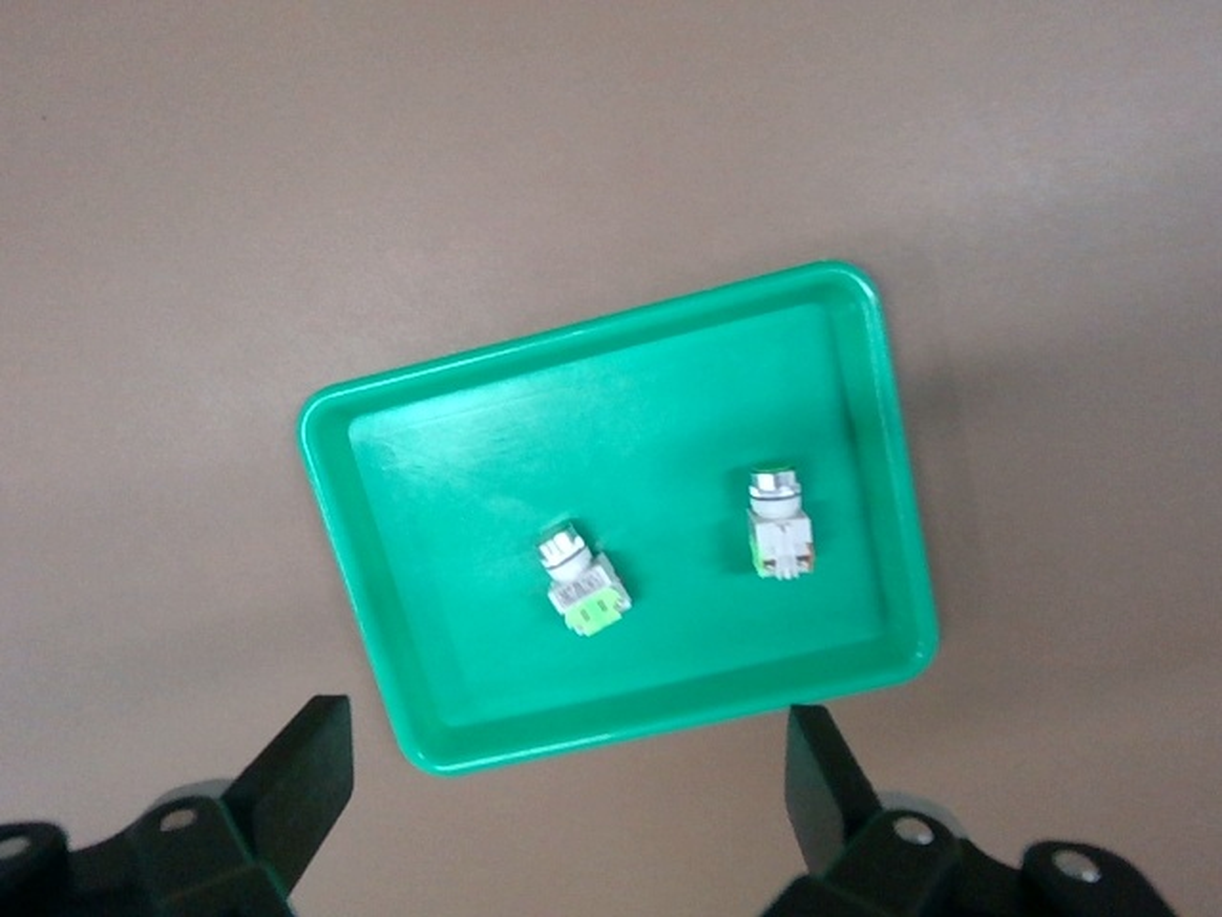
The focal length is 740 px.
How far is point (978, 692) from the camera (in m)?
0.470
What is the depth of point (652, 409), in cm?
44.1
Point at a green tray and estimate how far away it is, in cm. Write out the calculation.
Location: (625, 425)
Endpoints: (348, 586), (905, 462)
Size in the image = sqrt((905 - 348)**2 + (586 - 462)**2) = 571 px
Actual size ~ 33.3 cm
Distance = focal length * actual size / size in the image = 740 * 33.3 / 571 = 43.2 cm
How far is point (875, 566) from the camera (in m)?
0.455
